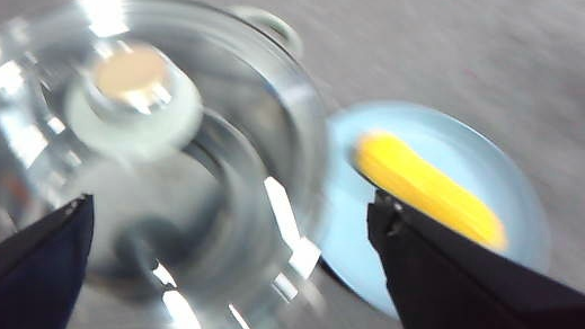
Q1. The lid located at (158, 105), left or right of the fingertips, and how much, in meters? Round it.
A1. left: 0.04 meters

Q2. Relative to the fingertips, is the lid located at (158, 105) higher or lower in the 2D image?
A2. higher

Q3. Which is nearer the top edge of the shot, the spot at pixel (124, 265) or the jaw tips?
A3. the jaw tips

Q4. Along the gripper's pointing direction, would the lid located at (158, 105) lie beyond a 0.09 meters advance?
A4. yes

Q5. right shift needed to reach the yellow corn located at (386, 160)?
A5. yes

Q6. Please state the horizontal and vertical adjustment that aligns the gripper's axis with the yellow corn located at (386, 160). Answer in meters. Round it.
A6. right: 0.13 meters / down: 0.12 meters

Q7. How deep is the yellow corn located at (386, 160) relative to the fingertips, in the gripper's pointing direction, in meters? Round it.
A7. approx. 0.27 meters

